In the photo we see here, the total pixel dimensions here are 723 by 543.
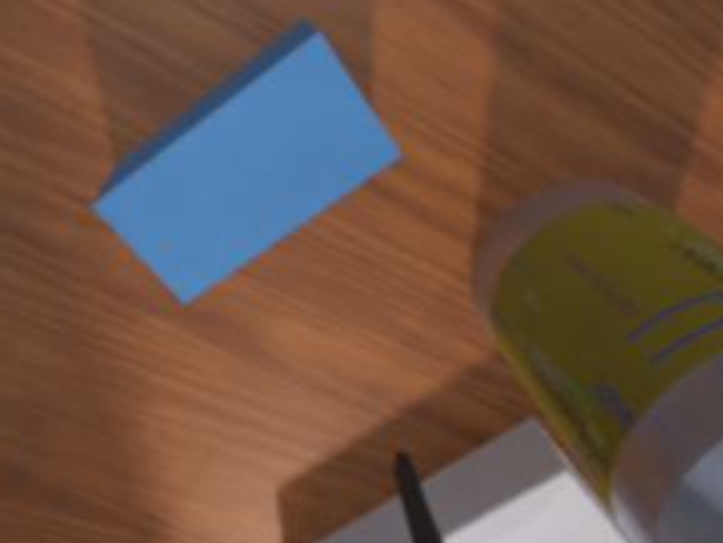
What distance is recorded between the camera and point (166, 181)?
0.118 m

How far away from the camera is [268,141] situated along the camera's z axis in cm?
11.9

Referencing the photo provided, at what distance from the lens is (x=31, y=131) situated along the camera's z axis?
133 mm

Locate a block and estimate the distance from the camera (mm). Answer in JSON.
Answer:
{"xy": [246, 163], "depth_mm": 120}

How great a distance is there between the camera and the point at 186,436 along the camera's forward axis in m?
0.186

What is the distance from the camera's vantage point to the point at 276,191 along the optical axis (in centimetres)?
12.4

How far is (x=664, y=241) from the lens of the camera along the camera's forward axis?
0.448 ft

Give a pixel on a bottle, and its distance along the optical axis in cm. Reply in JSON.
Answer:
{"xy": [714, 421], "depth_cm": 10.2}
